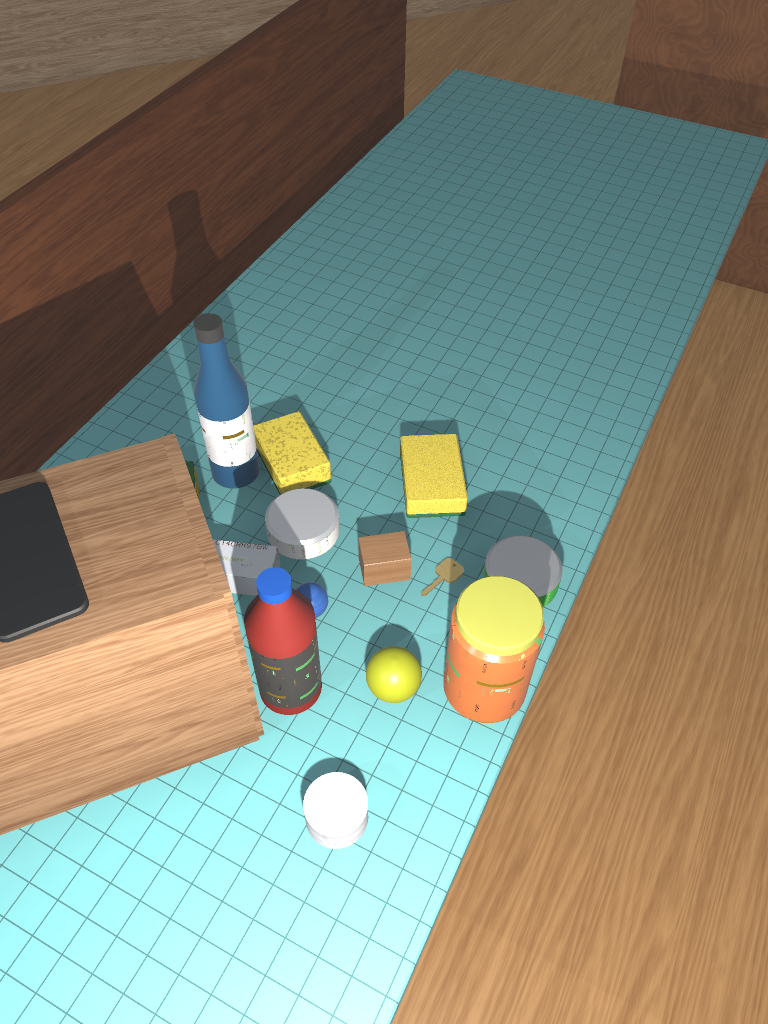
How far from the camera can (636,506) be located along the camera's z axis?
197.9cm

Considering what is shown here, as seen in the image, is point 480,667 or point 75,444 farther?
point 75,444

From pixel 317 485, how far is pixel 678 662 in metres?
1.01

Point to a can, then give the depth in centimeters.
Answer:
(302, 523), 96.7 centimeters

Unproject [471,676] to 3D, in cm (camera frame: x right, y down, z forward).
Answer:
(8.1, 15.2, 78.5)

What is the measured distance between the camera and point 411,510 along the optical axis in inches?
39.61

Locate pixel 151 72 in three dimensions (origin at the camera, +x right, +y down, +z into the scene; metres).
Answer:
(-0.935, -1.768, 3.406)

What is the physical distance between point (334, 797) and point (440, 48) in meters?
3.58

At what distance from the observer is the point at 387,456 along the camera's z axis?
108.3 cm

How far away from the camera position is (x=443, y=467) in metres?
1.03

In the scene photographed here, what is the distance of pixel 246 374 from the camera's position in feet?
3.87

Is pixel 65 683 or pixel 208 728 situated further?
pixel 208 728

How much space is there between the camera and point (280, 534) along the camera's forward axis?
95.7 cm

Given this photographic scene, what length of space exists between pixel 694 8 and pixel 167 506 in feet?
6.82

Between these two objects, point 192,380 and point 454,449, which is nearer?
point 454,449

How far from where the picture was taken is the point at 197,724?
2.519 feet

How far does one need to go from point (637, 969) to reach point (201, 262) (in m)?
1.36

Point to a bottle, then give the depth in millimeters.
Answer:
[223,408], 943 millimeters

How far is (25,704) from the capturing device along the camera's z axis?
644mm
